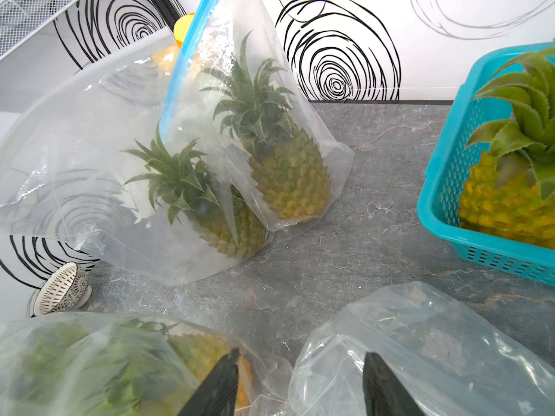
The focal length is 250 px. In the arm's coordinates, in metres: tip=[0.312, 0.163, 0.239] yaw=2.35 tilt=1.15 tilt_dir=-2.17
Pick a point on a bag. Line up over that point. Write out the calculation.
Bag: pixel (494, 398)
Going straight down, the gripper lands at: (386, 403)
Gap right in the picture ~ 0.098 m
Gap up in the picture ~ 0.003 m
Picture right, in the arm's axes = (cos(yaw), sin(yaw)) = (cos(2.35), sin(2.35)) = (-0.703, 0.711)
Picture up, in the arm's axes = (-sin(yaw), cos(yaw)) = (-0.711, -0.703)
Move = gap right * picture right + gap up * picture up = 0.098 * (-0.703, 0.711) + 0.003 * (-0.711, -0.703) = (-0.071, 0.068) m
Target = tip + move = (0.312, 0.163) + (-0.071, 0.068) = (0.241, 0.231) m
Distance to move = sqrt((-0.071)**2 + 0.068**2) = 0.098 m
Already lined up (within 0.02 m)? 0.098 >= 0.02, so no
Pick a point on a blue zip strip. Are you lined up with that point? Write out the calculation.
Blue zip strip: pixel (196, 30)
Going straight down, the gripper lands at: (386, 403)
Gap right in the picture ~ -0.086 m
Gap up in the picture ~ 0.263 m
Picture right, in the arm's axes = (cos(yaw), sin(yaw)) = (cos(2.35), sin(2.35)) = (-0.703, 0.711)
Picture up, in the arm's axes = (-sin(yaw), cos(yaw)) = (-0.711, -0.703)
Move = gap right * picture right + gap up * picture up = -0.086 * (-0.703, 0.711) + 0.263 * (-0.711, -0.703) = (-0.127, -0.246) m
Target = tip + move = (0.312, 0.163) + (-0.127, -0.246) = (0.185, -0.083) m
Distance to move = sqrt((-0.127)**2 + (-0.246)**2) = 0.277 m
Lined up (within 0.02 m)? 0.277 >= 0.02, so no
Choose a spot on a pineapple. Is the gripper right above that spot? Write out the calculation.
Pineapple: pixel (290, 174)
Going straight down, the gripper lands at: (386, 403)
Gap right in the picture ~ -0.065 m
Gap up in the picture ~ 0.237 m
Picture right, in the arm's axes = (cos(yaw), sin(yaw)) = (cos(2.35), sin(2.35)) = (-0.703, 0.711)
Picture up, in the arm's axes = (-sin(yaw), cos(yaw)) = (-0.711, -0.703)
Move = gap right * picture right + gap up * picture up = -0.065 * (-0.703, 0.711) + 0.237 * (-0.711, -0.703) = (-0.123, -0.213) m
Target = tip + move = (0.312, 0.163) + (-0.123, -0.213) = (0.189, -0.050) m
Distance to move = sqrt((-0.123)**2 + (-0.213)**2) = 0.246 m
Lined up (within 0.02 m)? 0.246 >= 0.02, so no
